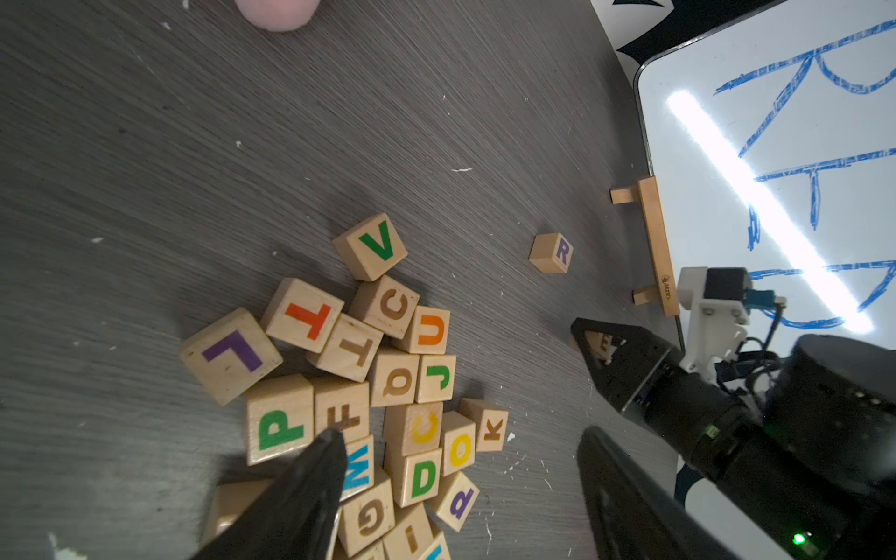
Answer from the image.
Question: Tool tip moves 200 mm along its heading. Still short of the wooden stand at pixel column 645, row 191 afterwards? Yes or no?
Answer: yes

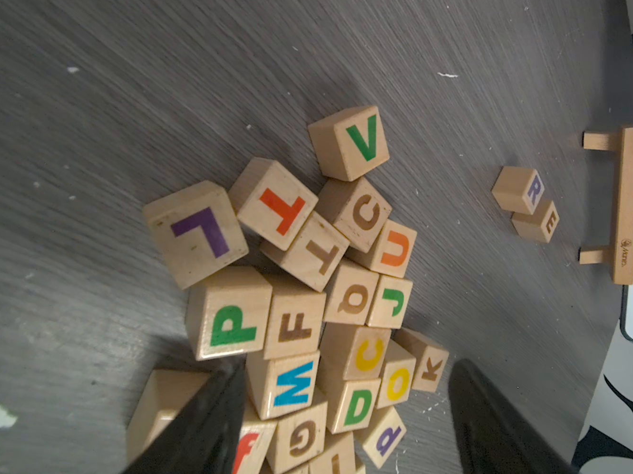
Question: Tool tip moves 200 mm along its heading. Still short of the wooden stand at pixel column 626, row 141 afterwards? Yes or no?
Answer: yes

